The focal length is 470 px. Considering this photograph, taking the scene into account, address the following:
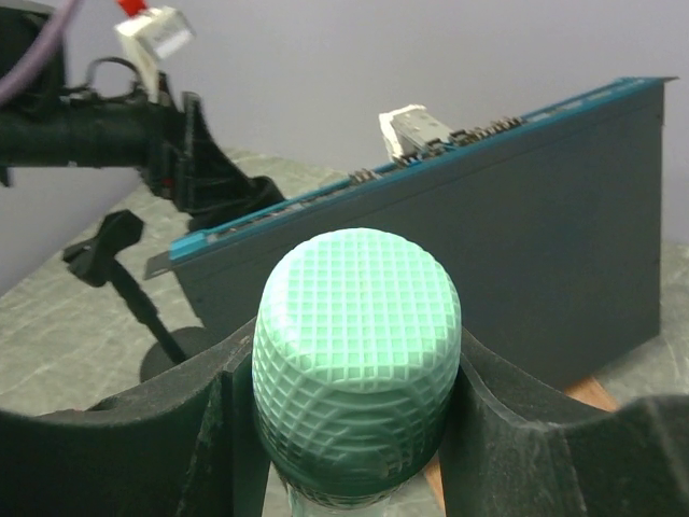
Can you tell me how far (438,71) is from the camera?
663 millimetres

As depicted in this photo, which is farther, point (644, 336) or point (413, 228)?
point (644, 336)

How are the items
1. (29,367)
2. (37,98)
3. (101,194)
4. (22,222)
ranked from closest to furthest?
(37,98) < (29,367) < (22,222) < (101,194)

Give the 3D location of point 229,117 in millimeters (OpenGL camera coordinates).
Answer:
(-228, 281, -948)

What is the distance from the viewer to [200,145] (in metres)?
0.40

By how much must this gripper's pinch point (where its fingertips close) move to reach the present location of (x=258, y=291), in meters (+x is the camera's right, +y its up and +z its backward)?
(-0.065, -0.006, -0.194)

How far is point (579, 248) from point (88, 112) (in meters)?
0.44

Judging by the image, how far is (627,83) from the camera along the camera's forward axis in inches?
16.26

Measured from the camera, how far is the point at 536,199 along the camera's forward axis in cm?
39.6

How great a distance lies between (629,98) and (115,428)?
18.34 inches

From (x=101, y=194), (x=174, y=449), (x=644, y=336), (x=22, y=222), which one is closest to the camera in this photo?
(x=174, y=449)

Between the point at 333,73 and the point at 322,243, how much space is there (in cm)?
72.9

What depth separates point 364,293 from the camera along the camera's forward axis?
0.08 metres

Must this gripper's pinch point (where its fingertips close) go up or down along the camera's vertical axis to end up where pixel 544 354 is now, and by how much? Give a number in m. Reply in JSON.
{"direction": "down", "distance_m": 0.080}

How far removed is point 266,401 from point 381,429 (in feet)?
0.08

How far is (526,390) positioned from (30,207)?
92.8cm

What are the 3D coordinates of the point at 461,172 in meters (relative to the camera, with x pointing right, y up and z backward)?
(0.093, 0.068, -0.364)

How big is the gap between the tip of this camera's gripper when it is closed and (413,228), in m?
0.23

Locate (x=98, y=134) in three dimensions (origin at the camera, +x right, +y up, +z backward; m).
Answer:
(-0.197, 0.100, -0.386)

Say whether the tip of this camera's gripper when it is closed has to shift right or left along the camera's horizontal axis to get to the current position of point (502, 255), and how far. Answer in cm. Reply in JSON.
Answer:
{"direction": "right", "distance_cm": 13.5}

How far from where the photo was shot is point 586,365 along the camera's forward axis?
491 millimetres

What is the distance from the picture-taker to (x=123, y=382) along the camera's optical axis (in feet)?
2.04

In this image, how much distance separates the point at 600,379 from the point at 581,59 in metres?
0.39

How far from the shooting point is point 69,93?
1.247 feet

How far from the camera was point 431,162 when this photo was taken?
0.36 meters

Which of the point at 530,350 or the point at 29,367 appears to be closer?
the point at 530,350

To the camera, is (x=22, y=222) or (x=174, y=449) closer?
(x=174, y=449)
